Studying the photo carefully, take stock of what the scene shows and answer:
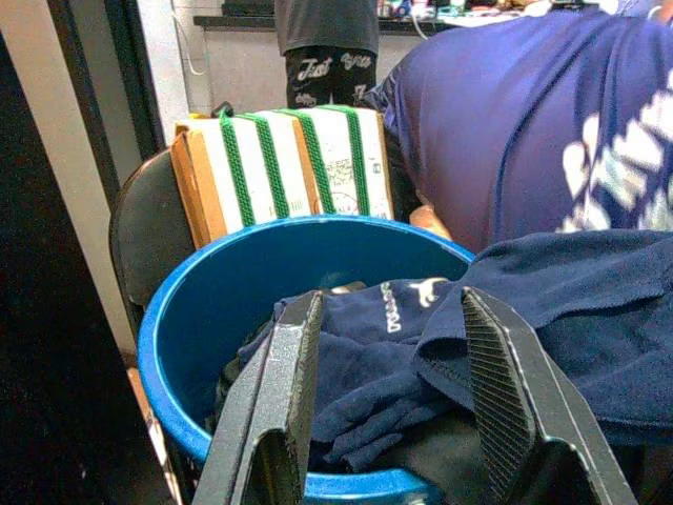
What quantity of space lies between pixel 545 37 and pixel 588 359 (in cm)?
40.6

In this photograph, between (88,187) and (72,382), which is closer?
(72,382)

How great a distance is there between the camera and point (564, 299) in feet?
0.701

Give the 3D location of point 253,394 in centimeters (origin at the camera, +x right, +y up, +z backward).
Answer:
(-1.5, -2.4, -7.4)

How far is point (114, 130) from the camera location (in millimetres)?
848

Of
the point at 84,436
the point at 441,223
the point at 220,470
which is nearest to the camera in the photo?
the point at 220,470

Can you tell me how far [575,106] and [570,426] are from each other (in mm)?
405

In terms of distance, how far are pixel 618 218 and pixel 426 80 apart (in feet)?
1.029

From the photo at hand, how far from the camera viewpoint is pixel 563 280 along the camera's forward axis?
0.231m

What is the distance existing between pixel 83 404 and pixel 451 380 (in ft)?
1.160

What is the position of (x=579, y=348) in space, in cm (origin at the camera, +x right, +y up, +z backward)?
(11.0, -4.5, -19.6)

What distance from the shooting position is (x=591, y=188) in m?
0.369

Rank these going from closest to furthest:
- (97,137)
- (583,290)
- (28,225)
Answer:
(583,290) < (28,225) < (97,137)

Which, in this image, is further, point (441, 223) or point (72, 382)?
point (441, 223)

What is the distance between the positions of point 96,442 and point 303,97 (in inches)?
39.53

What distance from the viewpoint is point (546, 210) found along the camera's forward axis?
0.395 meters

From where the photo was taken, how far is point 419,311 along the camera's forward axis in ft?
1.151

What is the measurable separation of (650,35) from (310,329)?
453 millimetres

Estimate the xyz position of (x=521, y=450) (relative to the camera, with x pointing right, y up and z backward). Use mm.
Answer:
(30, -33, -71)

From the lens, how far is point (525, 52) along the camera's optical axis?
0.467 meters

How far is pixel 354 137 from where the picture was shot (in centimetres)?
51.6

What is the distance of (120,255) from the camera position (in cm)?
46.1

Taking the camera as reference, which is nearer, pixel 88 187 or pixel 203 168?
pixel 203 168
